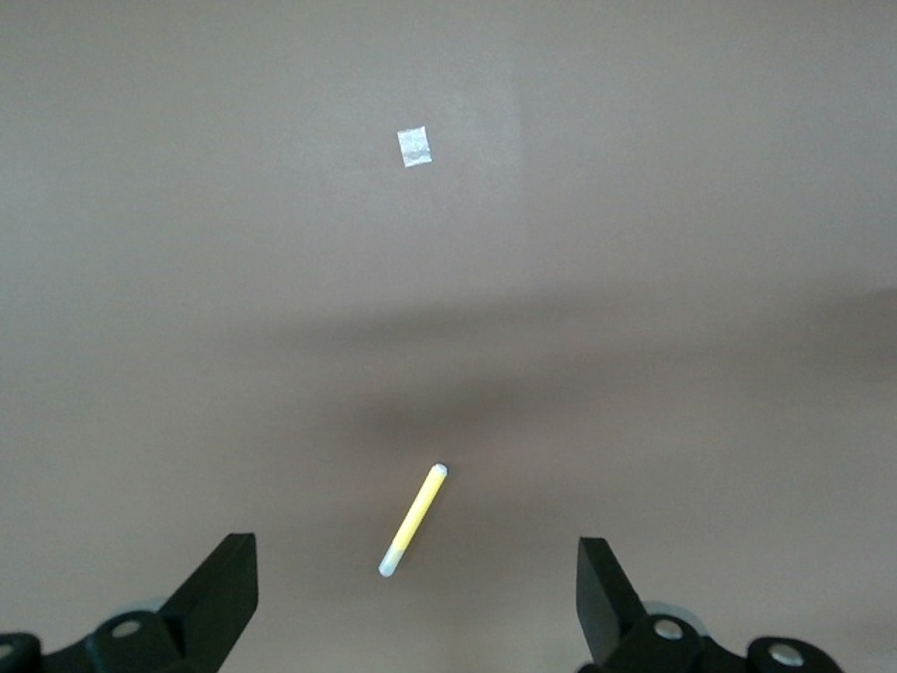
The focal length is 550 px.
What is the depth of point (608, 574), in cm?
12.6
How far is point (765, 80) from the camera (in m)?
0.456
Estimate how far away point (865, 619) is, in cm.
59.1
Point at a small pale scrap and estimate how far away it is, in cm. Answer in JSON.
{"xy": [412, 139], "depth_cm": 46.3}
